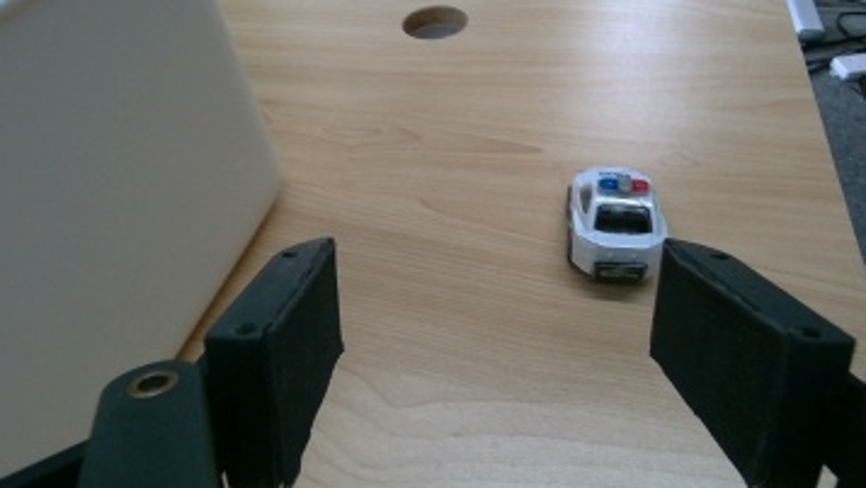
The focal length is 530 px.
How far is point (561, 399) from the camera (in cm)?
20.7
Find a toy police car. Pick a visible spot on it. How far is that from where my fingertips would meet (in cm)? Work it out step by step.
Where the fingertips would meet: pixel (492, 275), depth ≈ 11.2 cm
Toy police car: pixel (612, 214), depth ≈ 22.5 cm
Forward = object depth − fingertip depth = 22.5 − 11.2 = 11.3 cm
Right of the fingertips ≈ 6.0 cm
Down from the fingertips ≈ -1.9 cm
Distance = √(forward² + right² + down²) = √(11.3² + 6.0² + (-1.9)²) = 12.9 cm
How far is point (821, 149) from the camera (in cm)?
28.3
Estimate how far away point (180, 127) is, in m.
0.199
